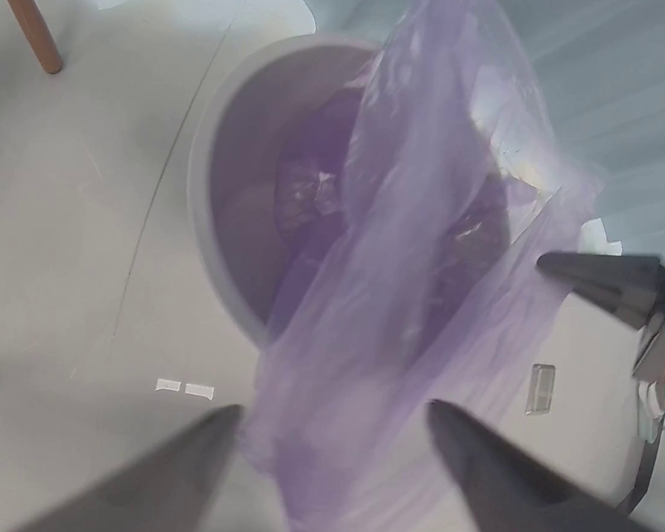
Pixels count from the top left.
Which is nearer in depth, point (560, 425) or point (145, 16)?
Point (145, 16).
Between point (342, 0) and point (572, 350), which is nearer the lens?
Point (342, 0).
Point (75, 208) or point (575, 390), farther from camera?
Point (575, 390).
what is distance of point (603, 379) to the camera
I need it in mm.
About 831 millimeters.
